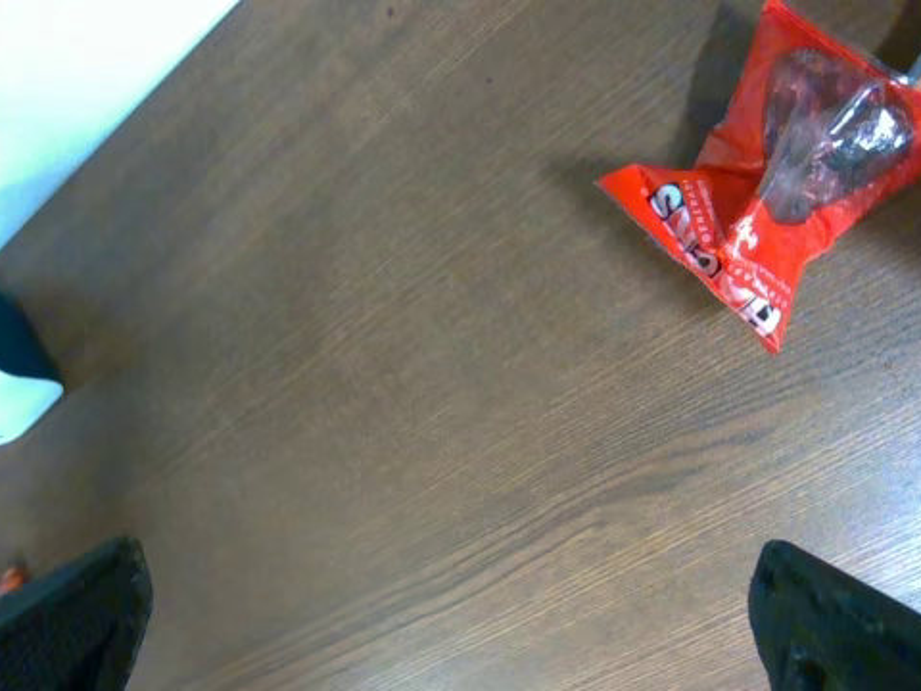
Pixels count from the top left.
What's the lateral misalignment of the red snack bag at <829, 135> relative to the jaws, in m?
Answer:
right: 0.174
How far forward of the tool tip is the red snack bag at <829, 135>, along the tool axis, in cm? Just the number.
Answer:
22.7
